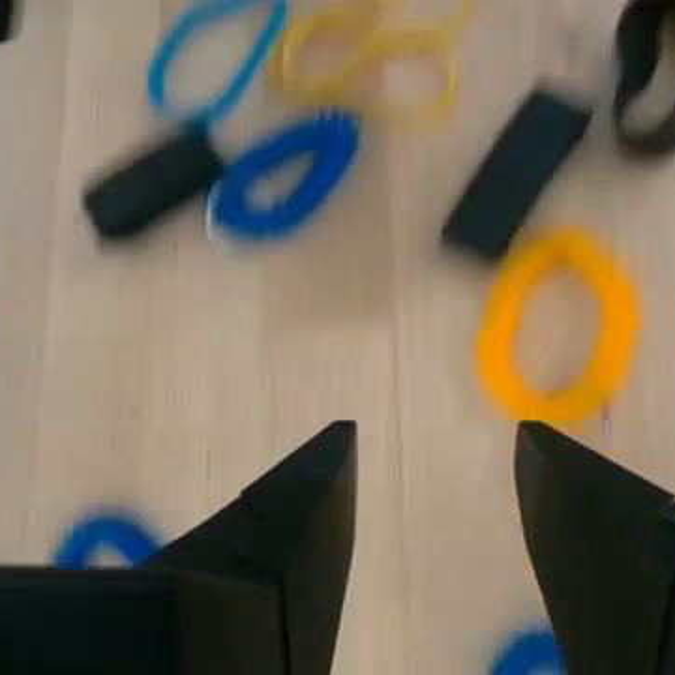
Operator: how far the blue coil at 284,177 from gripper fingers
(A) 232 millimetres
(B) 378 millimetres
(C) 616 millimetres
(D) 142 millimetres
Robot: (D) 142 millimetres
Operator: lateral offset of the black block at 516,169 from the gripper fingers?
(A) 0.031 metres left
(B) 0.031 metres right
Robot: (B) 0.031 metres right
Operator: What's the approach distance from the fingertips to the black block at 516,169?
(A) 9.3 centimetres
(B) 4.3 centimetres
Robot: (A) 9.3 centimetres
